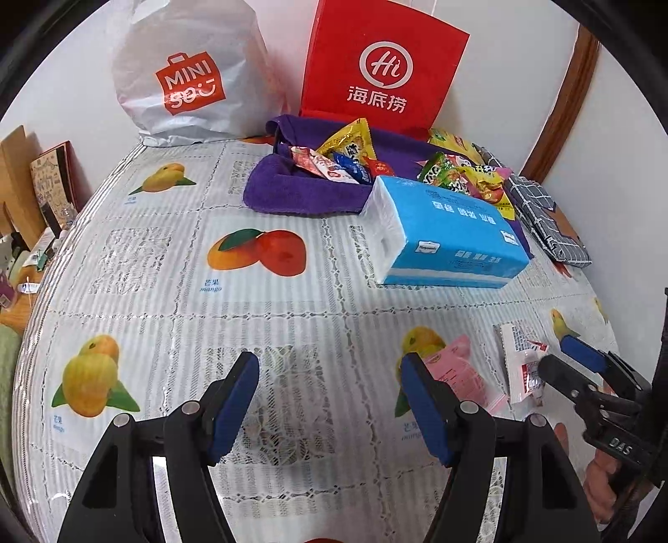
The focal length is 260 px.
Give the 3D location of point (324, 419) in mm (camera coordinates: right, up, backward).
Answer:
(-3, -76, -136)

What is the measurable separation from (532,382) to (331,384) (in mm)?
161

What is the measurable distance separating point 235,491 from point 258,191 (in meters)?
0.234

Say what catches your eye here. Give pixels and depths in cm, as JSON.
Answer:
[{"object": "white packet", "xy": [520, 364], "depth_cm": 16.0}, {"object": "purple towel", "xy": [292, 192], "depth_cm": 21.7}, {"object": "pink packet", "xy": [459, 376], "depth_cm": 13.7}]

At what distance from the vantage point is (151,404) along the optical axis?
117 millimetres

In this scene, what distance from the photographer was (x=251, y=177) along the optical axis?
0.728 feet

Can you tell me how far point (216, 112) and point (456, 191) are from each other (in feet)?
1.088

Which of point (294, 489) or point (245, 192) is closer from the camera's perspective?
point (294, 489)

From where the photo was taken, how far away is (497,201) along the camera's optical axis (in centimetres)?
27.5

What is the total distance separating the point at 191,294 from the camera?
0.169m

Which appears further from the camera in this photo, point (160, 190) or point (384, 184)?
point (160, 190)

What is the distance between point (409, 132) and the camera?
0.362 metres

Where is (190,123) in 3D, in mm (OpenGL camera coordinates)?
(-201, 242, -272)

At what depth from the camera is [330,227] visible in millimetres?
238

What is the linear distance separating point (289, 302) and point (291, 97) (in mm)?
427

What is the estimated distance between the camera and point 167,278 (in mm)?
171

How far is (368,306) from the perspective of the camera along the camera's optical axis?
0.194 meters
